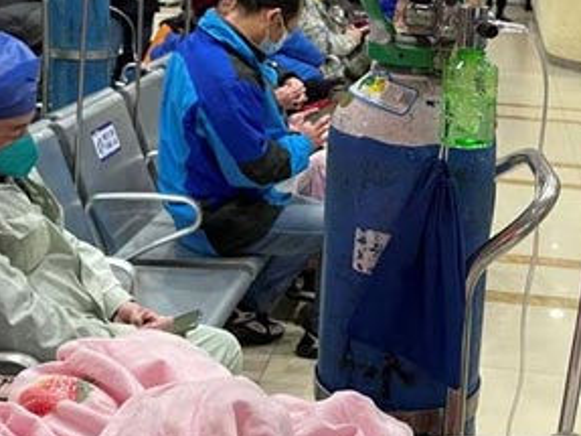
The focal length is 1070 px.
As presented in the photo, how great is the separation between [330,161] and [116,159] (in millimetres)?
1577

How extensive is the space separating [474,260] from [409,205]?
0.66 feet

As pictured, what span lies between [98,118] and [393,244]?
65.9 inches

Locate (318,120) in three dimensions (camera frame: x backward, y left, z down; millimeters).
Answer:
(-4103, -110, -373)

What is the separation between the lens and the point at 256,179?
3083 mm

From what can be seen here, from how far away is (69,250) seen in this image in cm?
250

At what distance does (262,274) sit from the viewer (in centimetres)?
345

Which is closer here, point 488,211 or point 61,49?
point 488,211

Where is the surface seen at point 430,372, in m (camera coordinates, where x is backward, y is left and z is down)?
(-2.11, -0.28, 0.30)

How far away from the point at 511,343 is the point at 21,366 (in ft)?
6.34

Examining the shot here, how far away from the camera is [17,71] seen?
7.24 feet

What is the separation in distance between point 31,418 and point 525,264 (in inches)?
125

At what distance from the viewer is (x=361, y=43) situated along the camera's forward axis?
6.29 m

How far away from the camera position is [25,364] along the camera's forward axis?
2138mm

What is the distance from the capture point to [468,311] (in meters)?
1.94

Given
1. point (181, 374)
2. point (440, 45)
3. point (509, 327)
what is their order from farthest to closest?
point (509, 327) > point (440, 45) > point (181, 374)

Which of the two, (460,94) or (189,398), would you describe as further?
(460,94)

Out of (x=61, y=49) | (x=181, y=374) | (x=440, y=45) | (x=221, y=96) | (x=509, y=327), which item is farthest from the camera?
(x=61, y=49)

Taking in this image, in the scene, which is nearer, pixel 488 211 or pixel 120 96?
pixel 488 211

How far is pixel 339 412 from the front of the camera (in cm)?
160

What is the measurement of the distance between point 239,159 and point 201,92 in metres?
0.22

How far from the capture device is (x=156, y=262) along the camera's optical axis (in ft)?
10.5

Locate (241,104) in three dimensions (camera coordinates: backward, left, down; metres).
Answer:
(-3.04, 0.14, -0.32)
